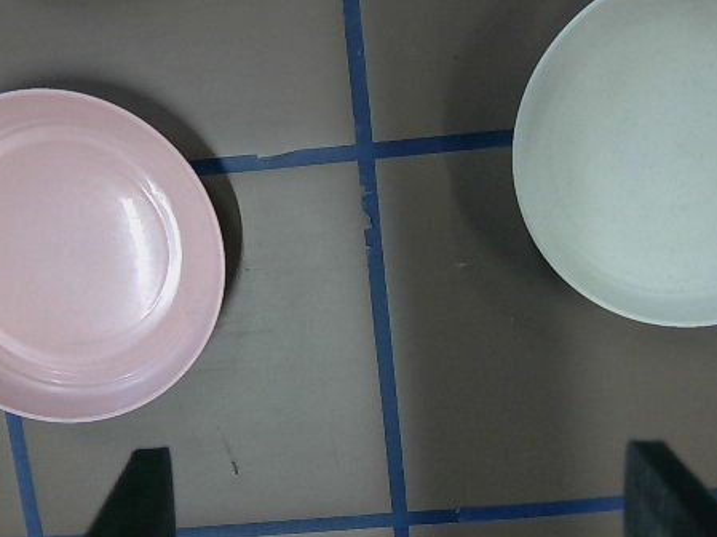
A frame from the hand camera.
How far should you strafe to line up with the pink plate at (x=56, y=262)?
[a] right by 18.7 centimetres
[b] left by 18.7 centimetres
b
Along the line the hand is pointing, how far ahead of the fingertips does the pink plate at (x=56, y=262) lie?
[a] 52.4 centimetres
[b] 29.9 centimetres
b
